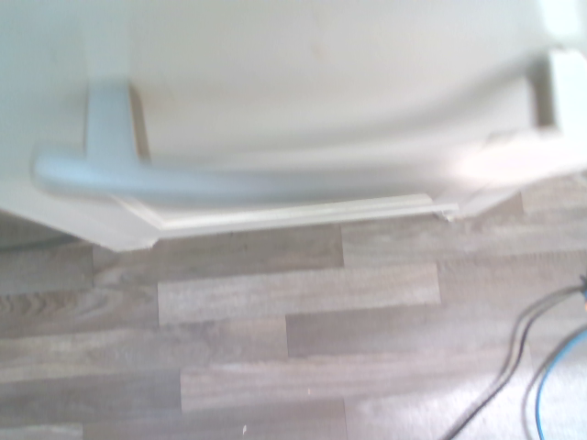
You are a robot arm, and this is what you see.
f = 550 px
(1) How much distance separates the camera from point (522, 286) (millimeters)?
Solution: About 934 mm
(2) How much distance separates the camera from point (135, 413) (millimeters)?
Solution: About 892 mm
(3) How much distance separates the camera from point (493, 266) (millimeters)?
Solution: About 938 mm
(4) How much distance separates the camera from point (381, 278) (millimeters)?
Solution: About 931 mm
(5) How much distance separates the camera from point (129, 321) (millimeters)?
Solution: About 913 mm
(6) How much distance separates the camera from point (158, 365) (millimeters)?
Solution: About 904 mm
